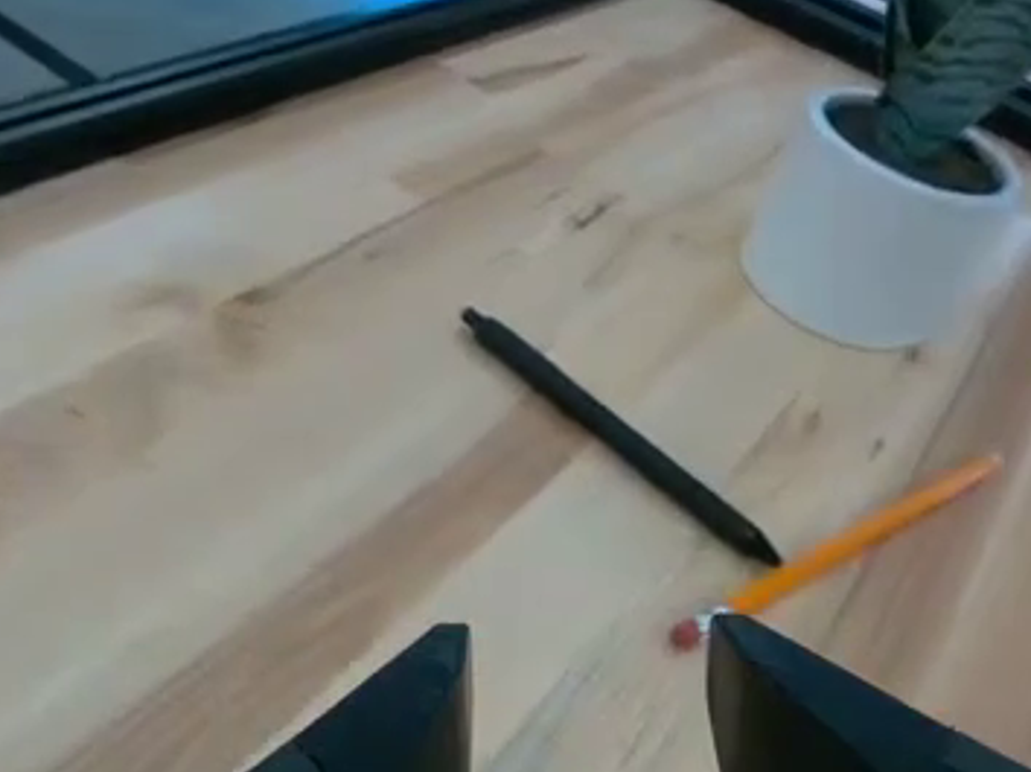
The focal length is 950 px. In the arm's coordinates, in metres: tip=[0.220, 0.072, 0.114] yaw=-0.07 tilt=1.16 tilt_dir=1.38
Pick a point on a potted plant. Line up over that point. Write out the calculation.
Potted plant: at (886, 211)
Where the gripper would land: below the image
Offset right in the image ≈ 0.161 m
Offset up in the image ≈ 0.279 m
Image right, in the arm's axes = (cos(yaw), sin(yaw)) = (cos(-0.07), sin(-0.07)) = (0.998, -0.070)
Image up, in the arm's axes = (-sin(yaw), cos(yaw)) = (0.070, 0.998)
Move = offset right * image right + offset up * image up = 0.161 * (0.998, -0.070) + 0.279 * (0.070, 0.998) = (0.180, 0.267) m
Goal = tip + move = (0.220, 0.072) + (0.180, 0.267) = (0.400, 0.339) m
Length of the move = sqrt(0.180^2 + 0.267^2) = 0.322 m
Lined up before the move (within 0.02 m)? 0.322 >= 0.02, so no
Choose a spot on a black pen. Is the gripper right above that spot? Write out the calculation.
Black pen: at (499, 339)
Where the gripper would land: below the image
Offset right in the image ≈ 0.019 m
Offset up in the image ≈ 0.225 m
Image right, in the arm's axes = (cos(yaw), sin(yaw)) = (cos(-0.07), sin(-0.07)) = (0.998, -0.070)
Image up, in the arm's axes = (-sin(yaw), cos(yaw)) = (0.070, 0.998)
Move = offset right * image right + offset up * image up = 0.019 * (0.998, -0.070) + 0.225 * (0.070, 0.998) = (0.035, 0.223) m
Goal = tip + move = (0.220, 0.072) + (0.035, 0.223) = (0.255, 0.295) m
Length of the move = sqrt(0.035^2 + 0.223^2) = 0.226 m
Lined up (within 0.02 m)? 0.226 >= 0.02, so no
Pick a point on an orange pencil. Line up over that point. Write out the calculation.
Orange pencil: at (901, 514)
Where the gripper would land: below the image
Offset right in the image ≈ 0.168 m
Offset up in the image ≈ 0.171 m
Image right, in the arm's axes = (cos(yaw), sin(yaw)) = (cos(-0.07), sin(-0.07)) = (0.998, -0.070)
Image up, in the arm's axes = (-sin(yaw), cos(yaw)) = (0.070, 0.998)
Move = offset right * image right + offset up * image up = 0.168 * (0.998, -0.070) + 0.171 * (0.070, 0.998) = (0.180, 0.159) m
Goal = tip + move = (0.220, 0.072) + (0.180, 0.159) = (0.400, 0.231) m
Length of the move = sqrt(0.180^2 + 0.159^2) = 0.240 m
Lined up before the move (within 0.02 m)? 0.240 >= 0.02, so no
